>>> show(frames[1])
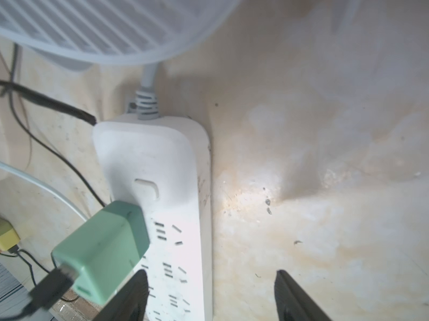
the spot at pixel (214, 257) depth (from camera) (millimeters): 163
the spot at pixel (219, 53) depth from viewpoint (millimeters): 94
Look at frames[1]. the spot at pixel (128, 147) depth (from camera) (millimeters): 102
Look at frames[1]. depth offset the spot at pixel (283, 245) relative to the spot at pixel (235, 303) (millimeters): -50
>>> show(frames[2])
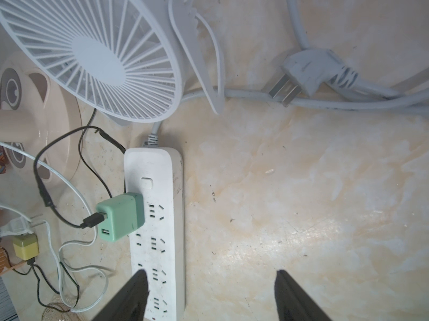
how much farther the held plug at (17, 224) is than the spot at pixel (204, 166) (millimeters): 174
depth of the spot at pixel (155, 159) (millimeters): 206
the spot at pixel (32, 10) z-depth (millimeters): 109
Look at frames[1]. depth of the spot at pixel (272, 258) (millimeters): 141
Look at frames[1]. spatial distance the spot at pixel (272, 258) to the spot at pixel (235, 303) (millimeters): 80
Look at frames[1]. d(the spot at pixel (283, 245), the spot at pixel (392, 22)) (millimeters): 124
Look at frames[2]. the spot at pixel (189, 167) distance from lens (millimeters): 222
